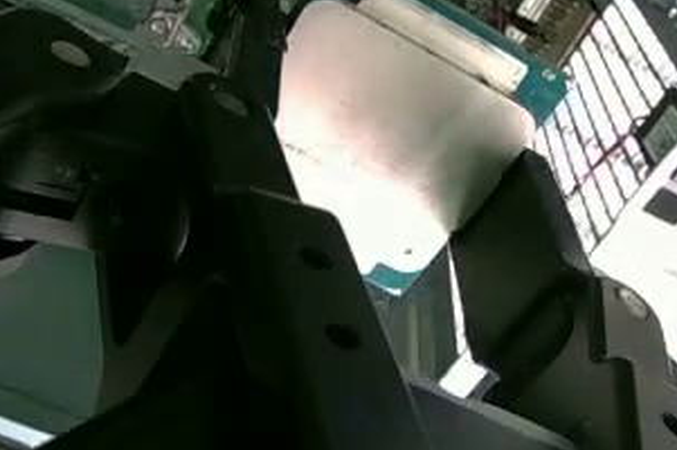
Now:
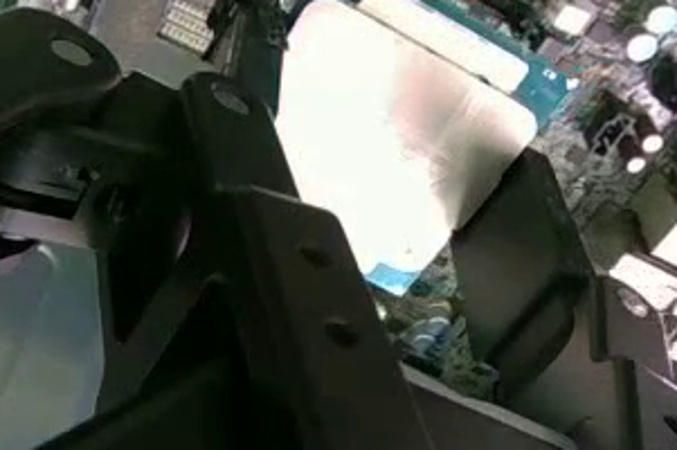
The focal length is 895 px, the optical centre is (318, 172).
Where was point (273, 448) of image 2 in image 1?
on the gripper
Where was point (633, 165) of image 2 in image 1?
hidden
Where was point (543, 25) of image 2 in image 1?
out of view
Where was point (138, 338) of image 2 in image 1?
on the gripper
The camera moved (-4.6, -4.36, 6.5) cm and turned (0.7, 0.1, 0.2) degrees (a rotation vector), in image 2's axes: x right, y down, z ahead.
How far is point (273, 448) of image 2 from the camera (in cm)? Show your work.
Match in image 1: it moves with the camera, so can't triangulate
Estimated depth ≈ 7.2 cm
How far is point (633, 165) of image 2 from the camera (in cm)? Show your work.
Match in image 1: hidden, so can't triangulate
Estimated depth ≈ 26.2 cm
